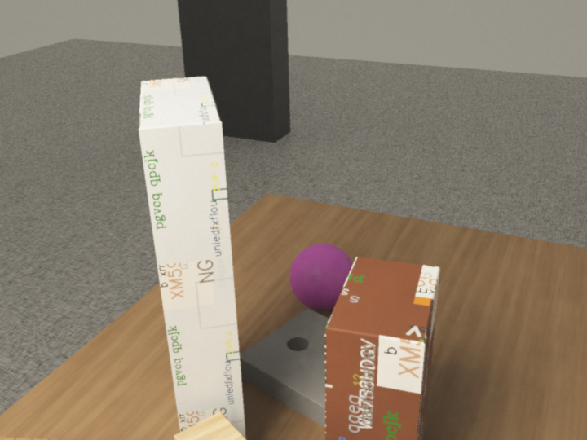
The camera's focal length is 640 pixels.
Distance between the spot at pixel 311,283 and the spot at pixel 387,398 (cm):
19.9
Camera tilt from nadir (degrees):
64
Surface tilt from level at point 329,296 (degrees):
86
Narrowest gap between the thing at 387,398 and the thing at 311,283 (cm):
10.5
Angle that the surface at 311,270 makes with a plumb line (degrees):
39
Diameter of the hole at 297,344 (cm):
1.7
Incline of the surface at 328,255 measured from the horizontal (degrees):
20
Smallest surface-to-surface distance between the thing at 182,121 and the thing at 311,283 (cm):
8.5
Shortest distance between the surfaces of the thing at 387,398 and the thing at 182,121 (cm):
5.4
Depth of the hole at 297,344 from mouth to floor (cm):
1.1
